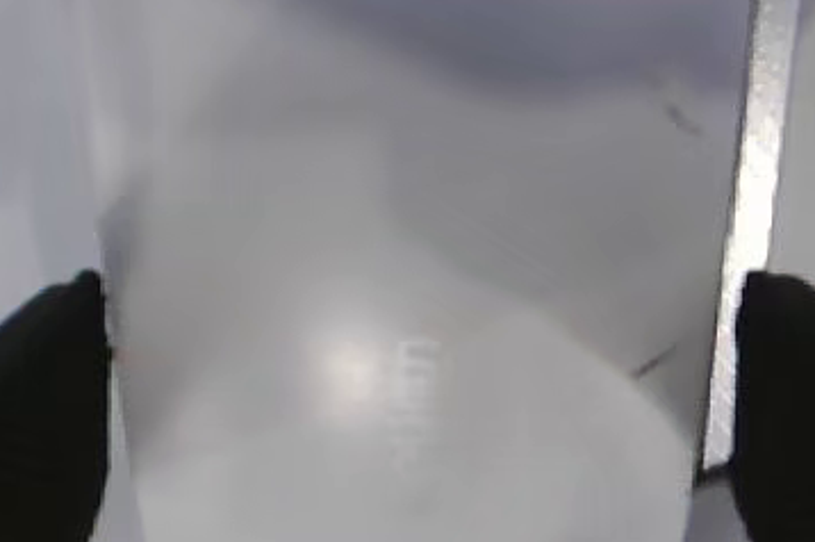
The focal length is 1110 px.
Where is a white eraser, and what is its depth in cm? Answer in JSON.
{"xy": [401, 185], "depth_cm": 10.7}
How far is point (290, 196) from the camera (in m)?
0.108
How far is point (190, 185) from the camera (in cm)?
10.8
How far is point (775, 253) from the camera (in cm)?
16.0
